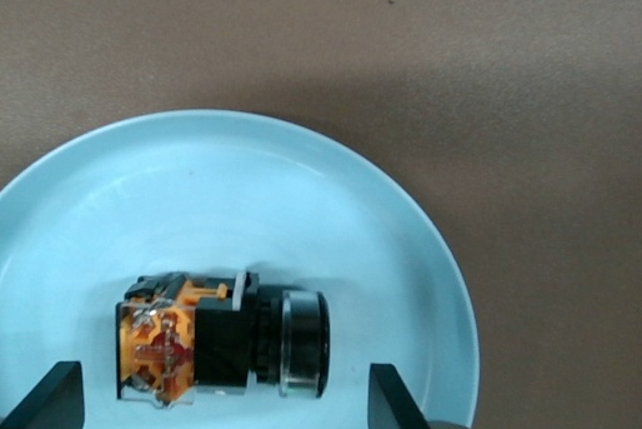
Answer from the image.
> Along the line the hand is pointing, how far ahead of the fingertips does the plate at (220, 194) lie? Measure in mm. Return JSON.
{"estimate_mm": 6}
